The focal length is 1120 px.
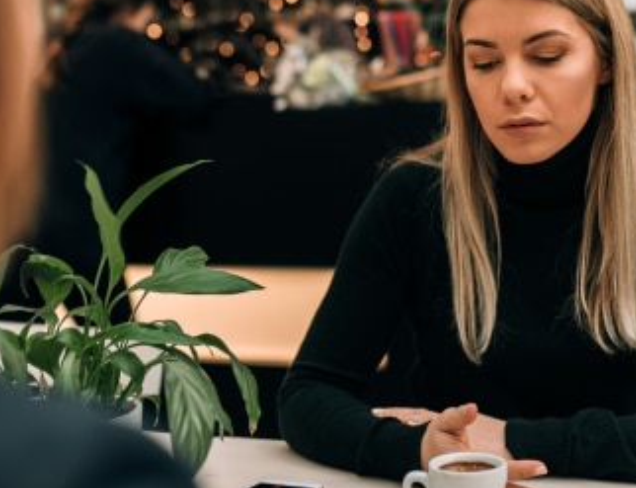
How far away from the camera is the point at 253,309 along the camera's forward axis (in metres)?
3.82

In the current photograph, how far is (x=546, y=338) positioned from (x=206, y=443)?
0.84 meters

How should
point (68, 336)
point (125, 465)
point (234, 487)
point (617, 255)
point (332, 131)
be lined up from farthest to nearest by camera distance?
point (332, 131), point (617, 255), point (234, 487), point (68, 336), point (125, 465)

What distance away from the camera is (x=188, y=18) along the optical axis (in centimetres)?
667

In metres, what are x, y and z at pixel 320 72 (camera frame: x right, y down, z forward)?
(0.01, -0.56, 3.63)

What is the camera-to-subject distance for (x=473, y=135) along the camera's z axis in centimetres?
192

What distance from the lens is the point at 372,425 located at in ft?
4.84

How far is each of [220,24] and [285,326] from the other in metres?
3.21

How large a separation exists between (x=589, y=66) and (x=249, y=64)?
15.3ft

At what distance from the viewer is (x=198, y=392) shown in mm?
1071

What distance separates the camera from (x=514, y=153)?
1.83 m

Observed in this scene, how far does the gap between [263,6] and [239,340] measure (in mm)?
3158

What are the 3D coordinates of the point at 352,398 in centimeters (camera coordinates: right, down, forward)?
(5, 22, 162)

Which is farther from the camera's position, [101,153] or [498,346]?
[101,153]

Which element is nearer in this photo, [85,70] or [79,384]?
[79,384]

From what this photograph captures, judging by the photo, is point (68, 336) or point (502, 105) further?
point (502, 105)

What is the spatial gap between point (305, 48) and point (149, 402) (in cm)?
273

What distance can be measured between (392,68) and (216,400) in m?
2.58

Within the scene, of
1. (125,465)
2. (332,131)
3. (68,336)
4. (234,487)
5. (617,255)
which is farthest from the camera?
(332,131)

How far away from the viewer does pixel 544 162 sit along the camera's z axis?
182 cm

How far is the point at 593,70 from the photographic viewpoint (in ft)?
5.98

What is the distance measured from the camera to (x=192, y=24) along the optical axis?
6.60 meters

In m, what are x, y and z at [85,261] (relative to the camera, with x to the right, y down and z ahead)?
(-0.80, 0.06, 3.92)
